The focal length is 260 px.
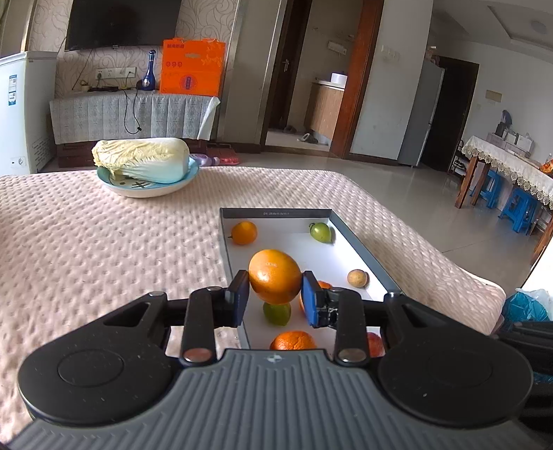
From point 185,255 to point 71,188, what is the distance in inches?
11.97

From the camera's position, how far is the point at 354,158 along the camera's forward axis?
2.786 meters

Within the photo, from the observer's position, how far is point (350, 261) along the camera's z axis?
0.345 m

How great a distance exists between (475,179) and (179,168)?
3.232 metres

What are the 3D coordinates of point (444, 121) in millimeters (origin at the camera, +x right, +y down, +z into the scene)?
(2662, -1607, 3255)

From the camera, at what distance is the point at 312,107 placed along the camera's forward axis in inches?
132.59

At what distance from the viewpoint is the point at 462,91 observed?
9.968ft

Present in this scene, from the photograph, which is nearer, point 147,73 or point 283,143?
point 147,73

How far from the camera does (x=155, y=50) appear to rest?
1.493 m

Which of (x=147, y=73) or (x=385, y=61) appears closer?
(x=147, y=73)

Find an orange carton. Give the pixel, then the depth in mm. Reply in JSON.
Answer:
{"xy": [192, 67], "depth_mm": 1383}

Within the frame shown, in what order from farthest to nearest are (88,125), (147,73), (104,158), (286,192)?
(147,73), (88,125), (286,192), (104,158)

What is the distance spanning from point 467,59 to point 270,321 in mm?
4963

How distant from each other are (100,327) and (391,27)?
3089 mm

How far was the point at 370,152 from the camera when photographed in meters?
2.832

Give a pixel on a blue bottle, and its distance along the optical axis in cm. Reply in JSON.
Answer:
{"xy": [149, 72], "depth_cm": 150.5}

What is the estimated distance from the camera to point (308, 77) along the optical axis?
10.598 feet

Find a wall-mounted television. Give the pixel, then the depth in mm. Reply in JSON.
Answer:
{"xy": [122, 20], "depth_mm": 1220}

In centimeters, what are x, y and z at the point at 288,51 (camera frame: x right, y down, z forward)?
(16.8, -231.0, 295.0)

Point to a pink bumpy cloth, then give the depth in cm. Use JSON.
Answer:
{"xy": [83, 241], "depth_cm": 28.3}

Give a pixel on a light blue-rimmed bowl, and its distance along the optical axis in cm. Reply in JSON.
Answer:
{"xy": [147, 190], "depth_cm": 37.9}

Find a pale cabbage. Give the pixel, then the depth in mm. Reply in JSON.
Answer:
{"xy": [141, 158], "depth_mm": 404}

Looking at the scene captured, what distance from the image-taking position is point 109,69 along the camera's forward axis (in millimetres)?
1459
